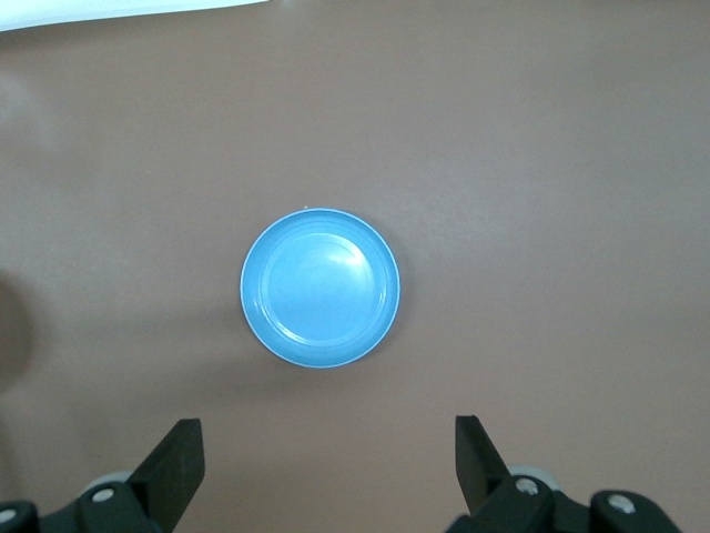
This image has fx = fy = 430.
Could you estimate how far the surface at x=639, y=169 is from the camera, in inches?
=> approx. 21.2 inches
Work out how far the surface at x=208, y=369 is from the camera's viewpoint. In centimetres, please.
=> approx. 56.0 centimetres
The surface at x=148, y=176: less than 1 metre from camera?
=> yes
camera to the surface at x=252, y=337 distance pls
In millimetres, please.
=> approx. 557 millimetres
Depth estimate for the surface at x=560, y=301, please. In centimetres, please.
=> approx. 54.7 centimetres
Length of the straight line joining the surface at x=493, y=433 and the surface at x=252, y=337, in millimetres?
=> approx. 336 millimetres
